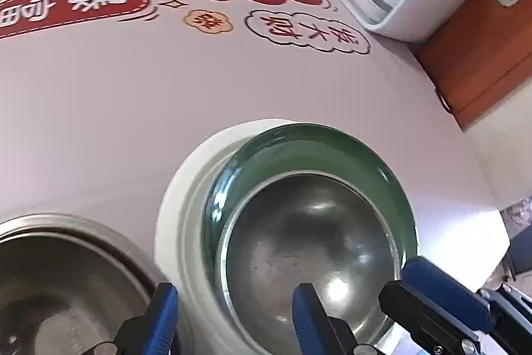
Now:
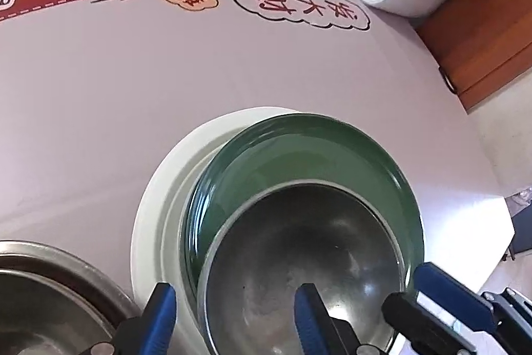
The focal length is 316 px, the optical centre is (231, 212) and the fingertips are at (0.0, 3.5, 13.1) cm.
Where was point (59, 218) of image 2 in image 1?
[86, 207]
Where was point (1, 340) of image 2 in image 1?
[29, 306]
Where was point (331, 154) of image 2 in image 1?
[333, 158]
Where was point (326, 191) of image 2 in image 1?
[327, 181]
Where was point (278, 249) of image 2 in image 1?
[285, 231]
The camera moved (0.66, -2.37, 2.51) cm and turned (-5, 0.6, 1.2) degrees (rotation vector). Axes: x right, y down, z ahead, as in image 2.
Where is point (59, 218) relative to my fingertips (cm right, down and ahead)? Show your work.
Match in image 1: (86, 207)
Lens distortion: significant, but it mostly cancels in the depth
Without the rotation = (86, 207) rotated by (5, -0.6, -1.2) degrees = (81, 182)
Disparity in y = 182 − 218 = -36 px
Pixels from centre = 182 − 212 = -30 px
Depth = (focal length × move down − pixels from centre × move ahead) ÷ disparity = (316 × (-2.37) − (-30) × 2.51) ÷ (-36) = (-748.92 − (-75.3)) ÷ (-36) = -673.62 ÷ (-36) = 18.7 cm
Right of the camera ≈ -11.4 cm
Down from the camera ≈ 0.4 cm
Offset = (right, down, depth) − fingertips = (-11.4, 0.4, 18.7) − (0.0, 3.5, 13.1) = (-11.4, -3.1, 5.6) cm
Between the fingers? no
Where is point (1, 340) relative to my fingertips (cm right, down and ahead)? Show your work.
Match in image 1: (29, 306)
Lens distortion: too large to triangulate
Depth ≈ 12.2 cm
Right of the camera ≈ -12.0 cm
Down from the camera ≈ 6.7 cm
Offset = (right, down, depth) − fingertips = (-12.0, 6.7, 12.2) − (0.0, 3.5, 13.1) = (-12.0, 3.2, -0.9) cm
Between the fingers? no
